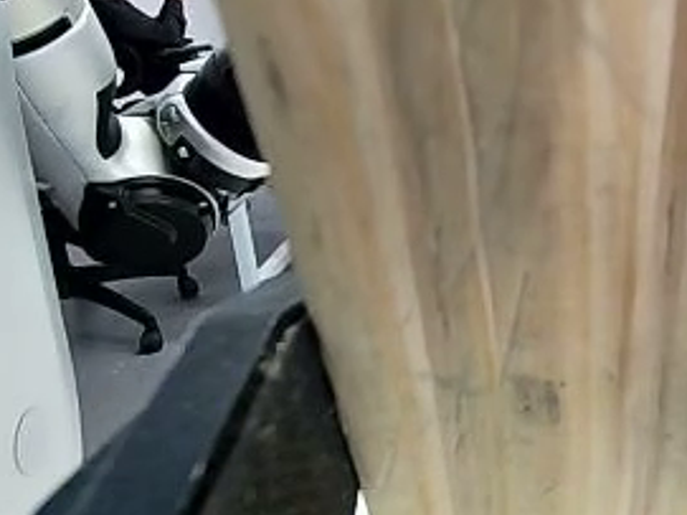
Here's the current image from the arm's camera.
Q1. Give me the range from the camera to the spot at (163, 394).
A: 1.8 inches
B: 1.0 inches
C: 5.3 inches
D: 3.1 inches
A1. D: 3.1 inches

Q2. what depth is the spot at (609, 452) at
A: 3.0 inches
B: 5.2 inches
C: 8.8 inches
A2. A: 3.0 inches

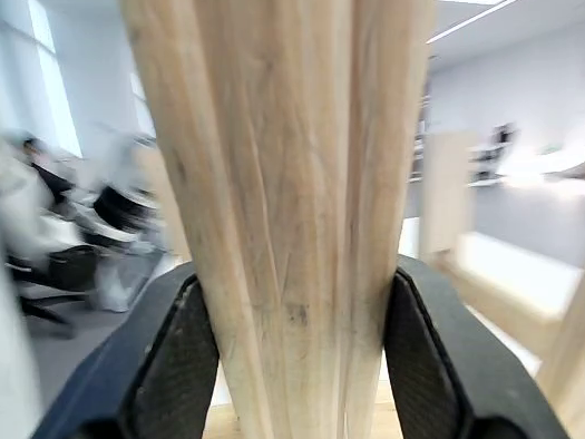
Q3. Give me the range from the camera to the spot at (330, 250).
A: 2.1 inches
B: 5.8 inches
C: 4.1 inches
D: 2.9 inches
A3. D: 2.9 inches

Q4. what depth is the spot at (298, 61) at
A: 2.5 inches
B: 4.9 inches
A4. A: 2.5 inches

